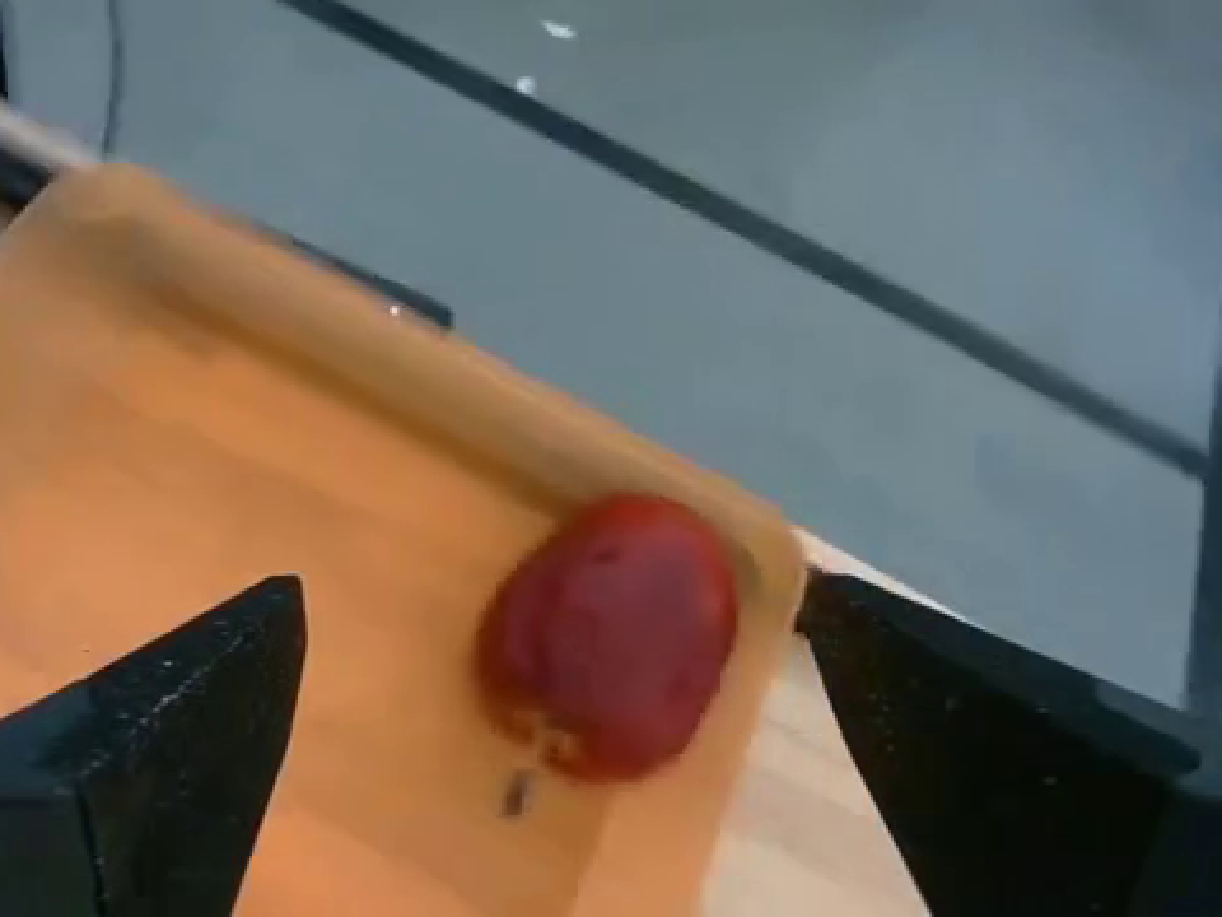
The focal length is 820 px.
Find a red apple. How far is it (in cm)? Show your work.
Position in the image: (609, 632)
Endpoints: (545, 714), (721, 537)
Size in the image = √((721 - 545)² + (714 - 537)²) = 250 px
True size ≈ 7.6 cm
Depth = focal length · true size / size in the image = 820 · 7.6 / 250 = 24.9 cm
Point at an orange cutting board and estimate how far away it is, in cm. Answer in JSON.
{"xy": [118, 459], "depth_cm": 28.9}
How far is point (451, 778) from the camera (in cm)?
26.5
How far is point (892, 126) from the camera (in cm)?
159.6
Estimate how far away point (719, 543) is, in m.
0.25
